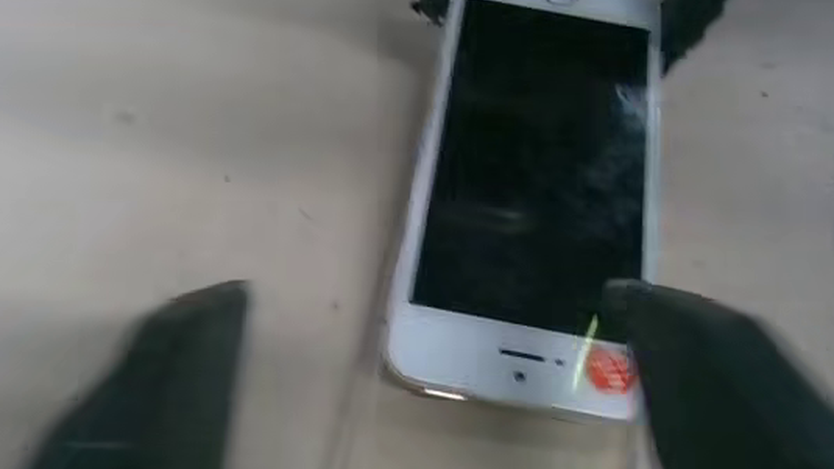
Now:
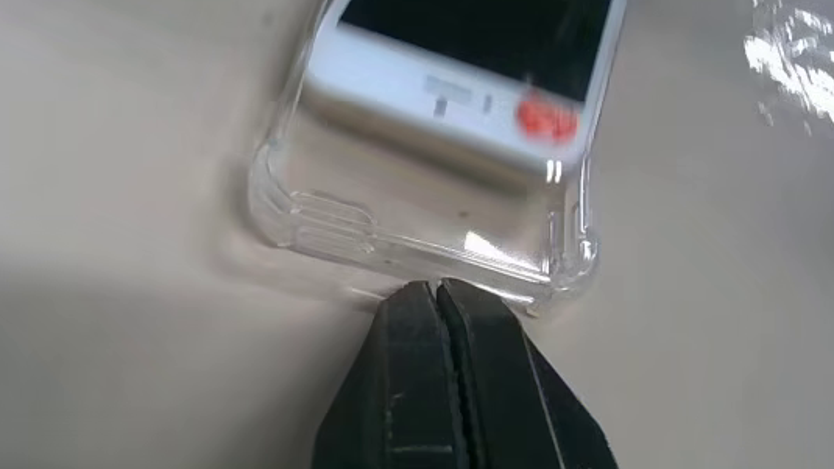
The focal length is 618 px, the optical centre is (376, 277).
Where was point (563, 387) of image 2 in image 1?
on the gripper
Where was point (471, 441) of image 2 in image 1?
on the gripper
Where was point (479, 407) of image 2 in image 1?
out of view
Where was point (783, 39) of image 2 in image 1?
out of view
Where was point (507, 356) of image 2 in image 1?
out of view
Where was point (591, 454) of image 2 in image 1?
on the gripper
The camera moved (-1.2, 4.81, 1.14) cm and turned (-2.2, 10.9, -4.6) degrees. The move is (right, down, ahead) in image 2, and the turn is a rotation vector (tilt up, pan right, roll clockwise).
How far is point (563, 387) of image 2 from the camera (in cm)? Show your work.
Same point in image 1: it moves with the camera, so can't triangulate
Depth by eye ≈ 6.9 cm
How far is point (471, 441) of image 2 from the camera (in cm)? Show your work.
Same point in image 1: it moves with the camera, so can't triangulate
Depth by eye ≈ 6.1 cm
